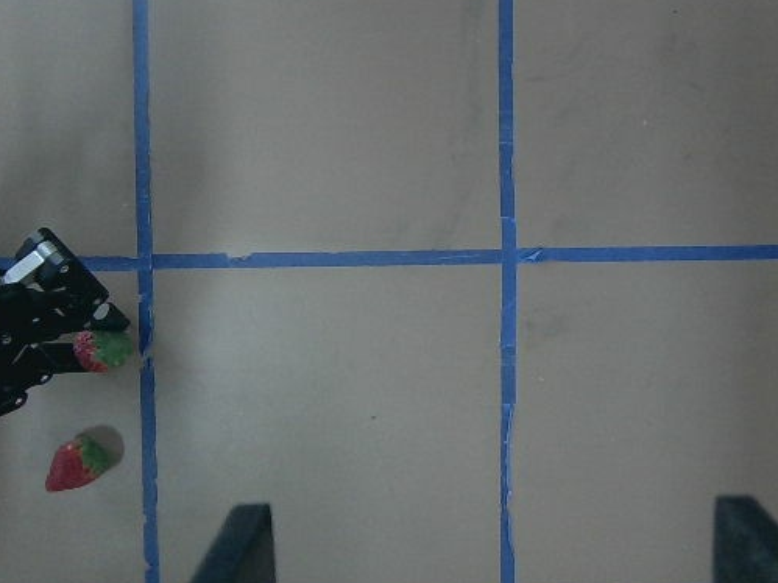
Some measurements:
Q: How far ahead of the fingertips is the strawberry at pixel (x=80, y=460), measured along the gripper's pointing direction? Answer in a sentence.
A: The along-axis distance from the fingertips to the strawberry at pixel (x=80, y=460) works out to 11.6 inches.
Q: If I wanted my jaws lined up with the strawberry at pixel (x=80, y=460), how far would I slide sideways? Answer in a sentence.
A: Measured sideways from the fingers, the position of the strawberry at pixel (x=80, y=460) is 9.6 inches left.
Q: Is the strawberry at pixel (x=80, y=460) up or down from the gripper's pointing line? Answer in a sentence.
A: In the gripper's own frame, the vertical direction toward the strawberry at pixel (x=80, y=460) is down.
